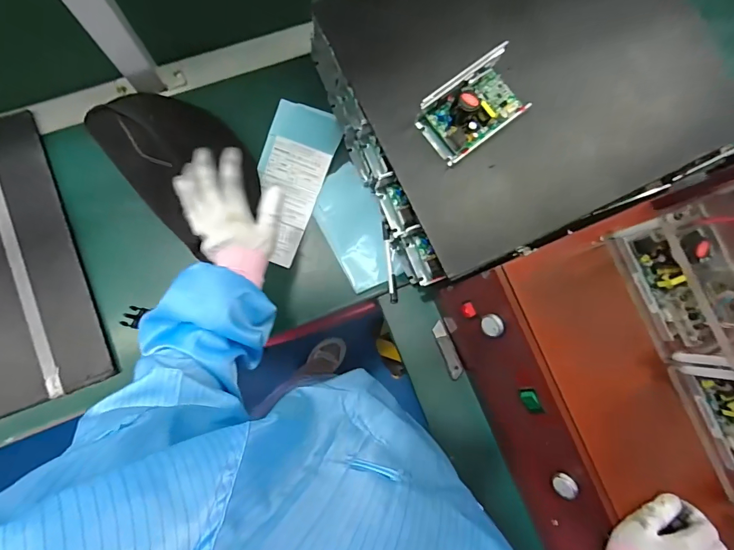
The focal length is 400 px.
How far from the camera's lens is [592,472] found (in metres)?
0.440

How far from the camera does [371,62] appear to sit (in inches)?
19.59

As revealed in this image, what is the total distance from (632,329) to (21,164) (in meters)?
0.825

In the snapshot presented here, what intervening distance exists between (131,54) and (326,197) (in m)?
0.309

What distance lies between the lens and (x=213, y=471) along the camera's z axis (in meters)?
0.198

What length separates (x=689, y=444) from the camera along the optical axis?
1.439 ft

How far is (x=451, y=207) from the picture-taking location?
1.584ft

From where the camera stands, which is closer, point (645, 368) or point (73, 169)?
point (645, 368)

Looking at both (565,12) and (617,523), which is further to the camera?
(565,12)

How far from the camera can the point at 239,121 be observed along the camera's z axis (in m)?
0.591

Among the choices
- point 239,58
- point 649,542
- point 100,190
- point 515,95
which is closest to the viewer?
point 649,542

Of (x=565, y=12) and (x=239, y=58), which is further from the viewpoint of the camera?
(x=239, y=58)

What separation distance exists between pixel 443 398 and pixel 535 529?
20.3 cm

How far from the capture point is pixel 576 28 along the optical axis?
0.531 metres

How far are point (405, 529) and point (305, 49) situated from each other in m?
0.645

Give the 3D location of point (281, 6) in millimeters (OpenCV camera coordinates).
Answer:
(-196, -619, 919)

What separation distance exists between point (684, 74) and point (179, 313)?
0.660 m

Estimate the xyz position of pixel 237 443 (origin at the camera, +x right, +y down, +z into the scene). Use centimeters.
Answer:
(-7.1, 9.3, 22.0)

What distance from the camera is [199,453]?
201mm

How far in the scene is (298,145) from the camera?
1.944 feet

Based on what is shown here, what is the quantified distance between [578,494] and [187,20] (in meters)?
1.138

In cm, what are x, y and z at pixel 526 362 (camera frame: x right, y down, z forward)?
(18.2, 10.0, 45.5)

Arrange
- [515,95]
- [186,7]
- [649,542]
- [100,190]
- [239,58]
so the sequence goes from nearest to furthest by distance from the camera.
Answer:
[649,542] < [515,95] < [100,190] < [239,58] < [186,7]
